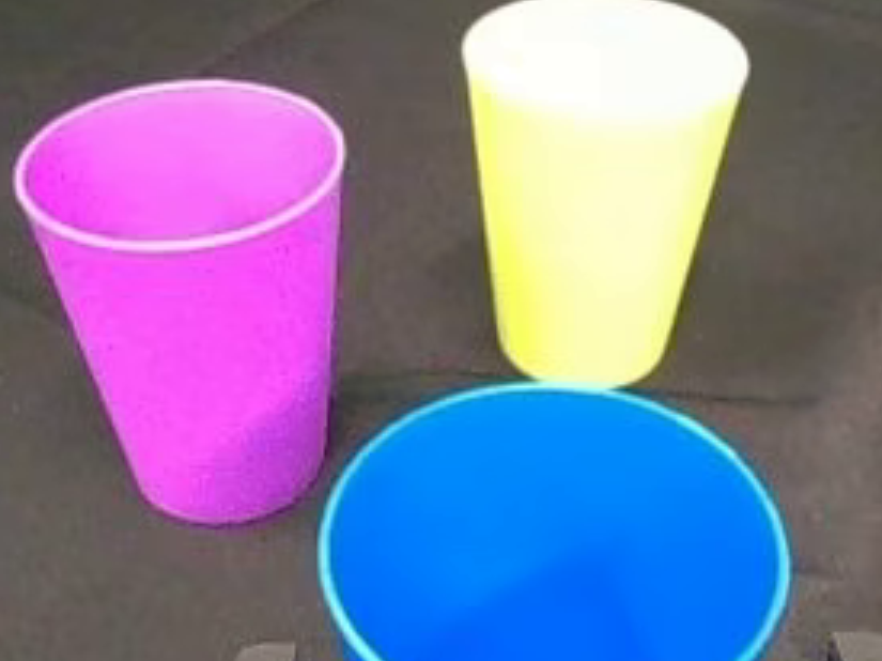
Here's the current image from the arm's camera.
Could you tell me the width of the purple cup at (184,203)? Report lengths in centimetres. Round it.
Around 5 centimetres
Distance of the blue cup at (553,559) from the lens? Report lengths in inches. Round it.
Around 8 inches
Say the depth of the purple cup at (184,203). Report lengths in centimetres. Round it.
Around 28 centimetres
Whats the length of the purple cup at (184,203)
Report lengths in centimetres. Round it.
Around 9 centimetres
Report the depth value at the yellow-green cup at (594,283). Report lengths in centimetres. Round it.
Around 29 centimetres
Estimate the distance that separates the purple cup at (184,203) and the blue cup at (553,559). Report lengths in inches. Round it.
Around 5 inches
